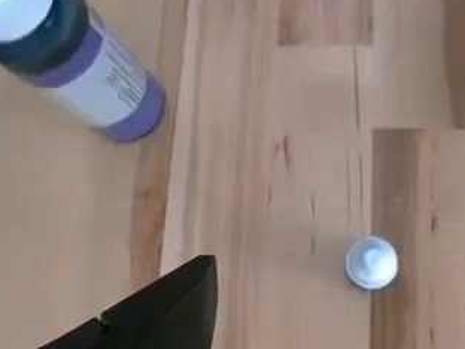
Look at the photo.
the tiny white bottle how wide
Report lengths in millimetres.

18 mm.

